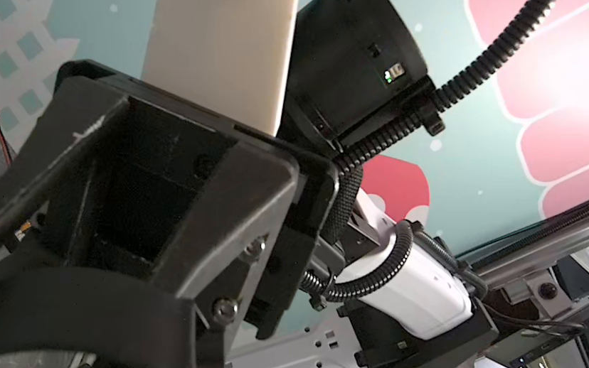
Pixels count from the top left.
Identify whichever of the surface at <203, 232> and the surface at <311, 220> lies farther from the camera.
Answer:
The surface at <311, 220>.
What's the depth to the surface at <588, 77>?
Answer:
71.2 centimeters.
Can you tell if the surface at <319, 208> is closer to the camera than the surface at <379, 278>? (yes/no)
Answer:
Yes.
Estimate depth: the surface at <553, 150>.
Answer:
74.7 centimeters.
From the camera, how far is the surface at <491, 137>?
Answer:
73.1 centimeters.
